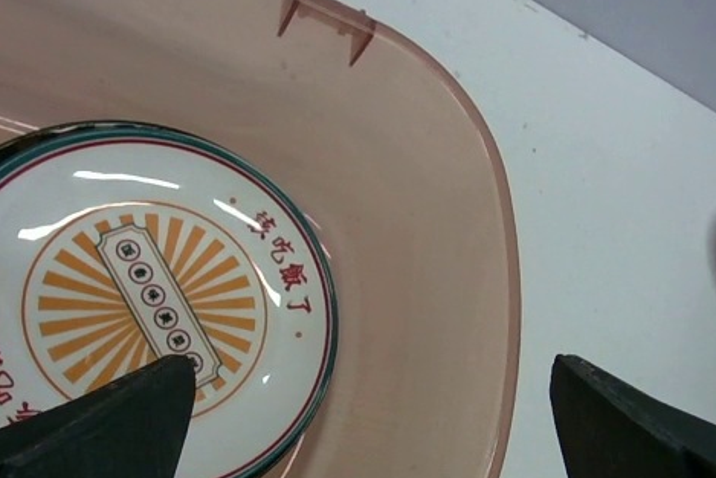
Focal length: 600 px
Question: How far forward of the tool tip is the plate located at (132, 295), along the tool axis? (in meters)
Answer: 0.120 meters

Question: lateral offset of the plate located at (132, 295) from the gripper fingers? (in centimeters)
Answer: left 13.2 centimeters

